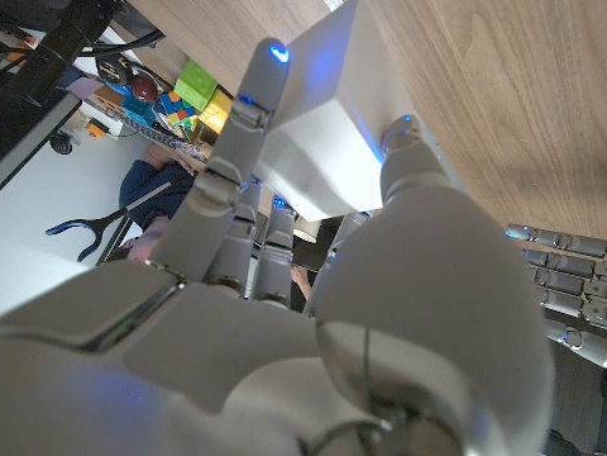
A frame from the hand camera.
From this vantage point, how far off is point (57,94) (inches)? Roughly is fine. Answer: 23in.
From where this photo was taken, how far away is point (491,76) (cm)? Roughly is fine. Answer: 25cm.
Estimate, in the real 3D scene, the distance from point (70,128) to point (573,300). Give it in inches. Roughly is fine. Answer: 87in.
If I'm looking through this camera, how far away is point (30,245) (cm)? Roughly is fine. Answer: 172cm.
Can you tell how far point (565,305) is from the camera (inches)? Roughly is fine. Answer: 11in.
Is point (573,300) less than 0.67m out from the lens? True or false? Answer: True.
